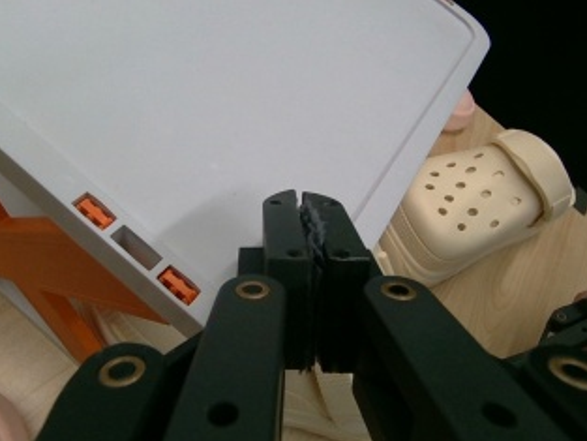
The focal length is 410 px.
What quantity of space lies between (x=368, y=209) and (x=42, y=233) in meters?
0.099

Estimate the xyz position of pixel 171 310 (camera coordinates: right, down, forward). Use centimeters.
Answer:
(-2.9, 2.1, 9.4)

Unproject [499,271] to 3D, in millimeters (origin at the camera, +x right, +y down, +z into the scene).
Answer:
(200, 50, 414)

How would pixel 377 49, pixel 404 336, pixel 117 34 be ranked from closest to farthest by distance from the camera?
pixel 404 336
pixel 117 34
pixel 377 49

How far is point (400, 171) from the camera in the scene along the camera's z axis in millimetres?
148

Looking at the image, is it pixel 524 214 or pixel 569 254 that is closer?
pixel 524 214

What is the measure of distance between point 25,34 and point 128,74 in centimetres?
3.0

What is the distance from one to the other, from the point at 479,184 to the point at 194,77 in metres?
0.285

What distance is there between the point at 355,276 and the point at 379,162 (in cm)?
8.0

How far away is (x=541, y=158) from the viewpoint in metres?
0.339

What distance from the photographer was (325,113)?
150 millimetres

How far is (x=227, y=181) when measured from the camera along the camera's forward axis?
0.384 feet

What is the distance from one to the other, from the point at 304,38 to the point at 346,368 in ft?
0.437

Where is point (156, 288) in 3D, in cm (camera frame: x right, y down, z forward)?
(-3.1, 1.5, 9.1)

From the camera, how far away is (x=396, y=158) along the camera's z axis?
5.95 inches

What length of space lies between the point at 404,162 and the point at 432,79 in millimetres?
65

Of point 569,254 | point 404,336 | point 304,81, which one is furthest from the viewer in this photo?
point 569,254

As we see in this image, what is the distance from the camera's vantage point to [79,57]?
0.114m

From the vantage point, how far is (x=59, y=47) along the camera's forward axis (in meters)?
0.113

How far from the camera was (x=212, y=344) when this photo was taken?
58 millimetres

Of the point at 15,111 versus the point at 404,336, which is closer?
the point at 404,336

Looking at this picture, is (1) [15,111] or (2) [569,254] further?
(2) [569,254]

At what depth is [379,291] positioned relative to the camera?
73 millimetres
